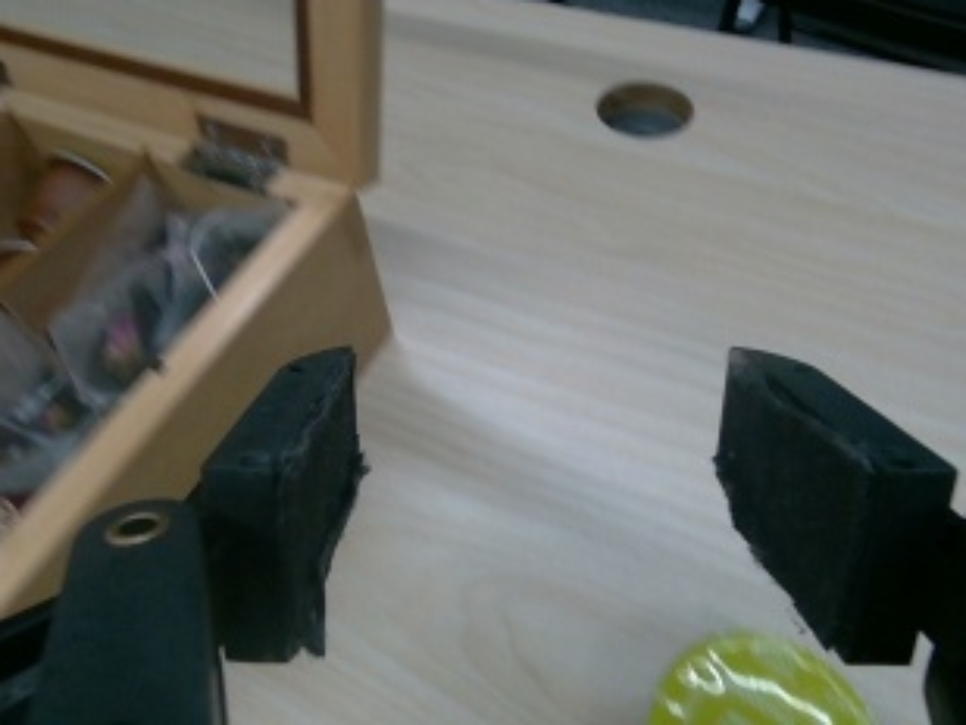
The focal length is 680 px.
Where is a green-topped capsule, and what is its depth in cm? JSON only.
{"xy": [754, 682], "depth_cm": 16.0}
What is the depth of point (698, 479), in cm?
22.9
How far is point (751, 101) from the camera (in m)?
0.35
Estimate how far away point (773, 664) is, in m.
0.16
